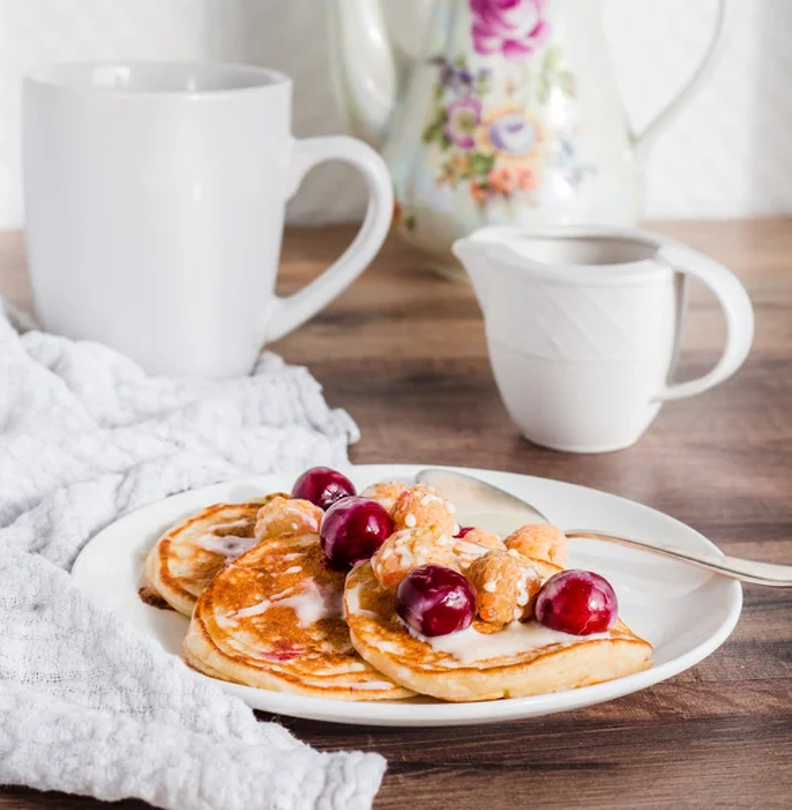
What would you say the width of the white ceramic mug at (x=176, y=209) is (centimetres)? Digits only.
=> 13.2
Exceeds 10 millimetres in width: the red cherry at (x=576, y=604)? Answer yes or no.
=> yes
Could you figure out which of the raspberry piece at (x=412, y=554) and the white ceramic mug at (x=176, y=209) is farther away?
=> white ceramic mug
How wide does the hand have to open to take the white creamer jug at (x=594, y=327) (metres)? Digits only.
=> 0.097
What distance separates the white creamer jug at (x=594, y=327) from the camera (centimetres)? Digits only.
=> 71.4
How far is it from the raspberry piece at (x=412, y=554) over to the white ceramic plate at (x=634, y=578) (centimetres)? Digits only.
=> 8.9
